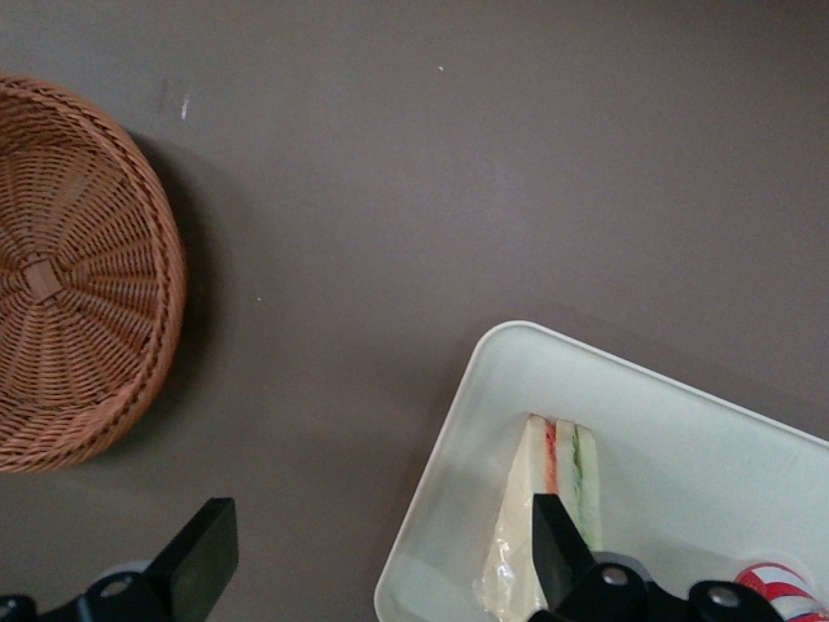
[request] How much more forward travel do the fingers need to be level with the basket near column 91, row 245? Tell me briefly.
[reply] The basket: 10.1 in.
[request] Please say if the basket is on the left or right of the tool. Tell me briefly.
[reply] Left, that's it.
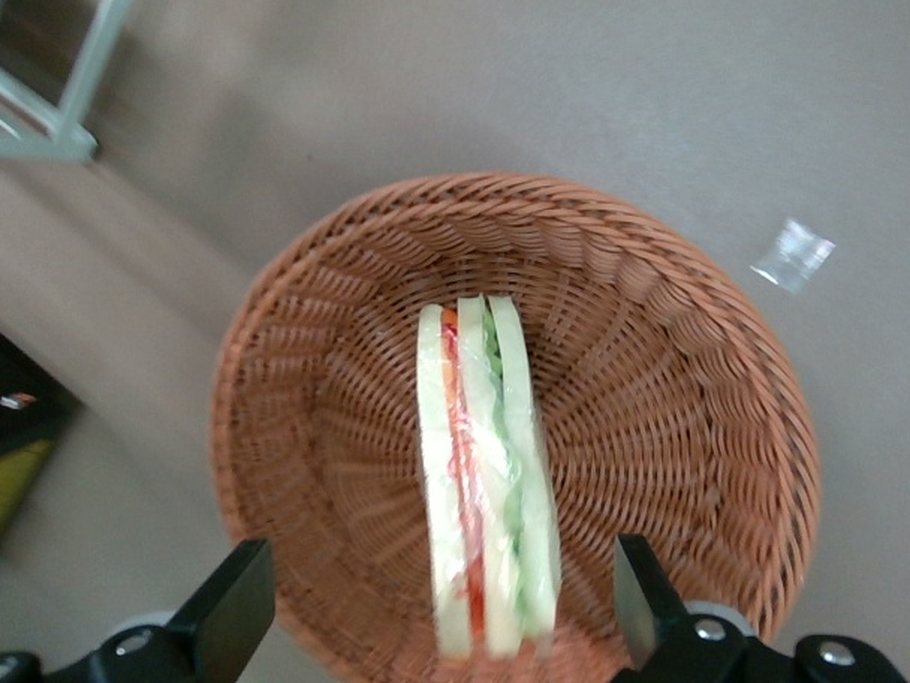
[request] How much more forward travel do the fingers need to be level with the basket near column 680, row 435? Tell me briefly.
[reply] The basket: 5.2 in.
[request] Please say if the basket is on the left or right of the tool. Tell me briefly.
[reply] Right, that's it.
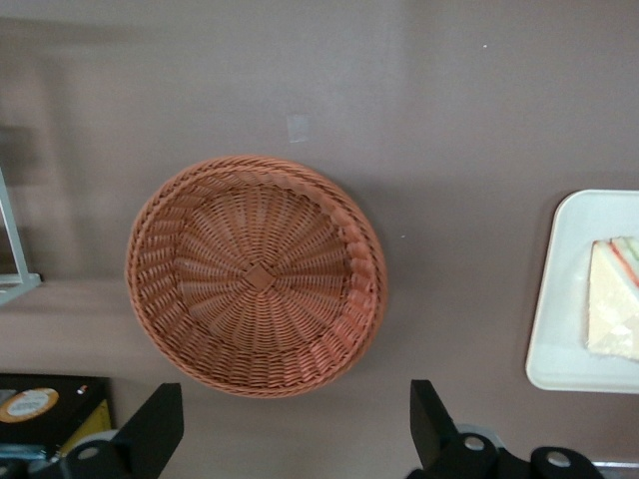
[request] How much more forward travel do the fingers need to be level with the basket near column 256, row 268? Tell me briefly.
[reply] The basket: 12.3 in.
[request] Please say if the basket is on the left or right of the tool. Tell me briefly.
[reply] Left, that's it.
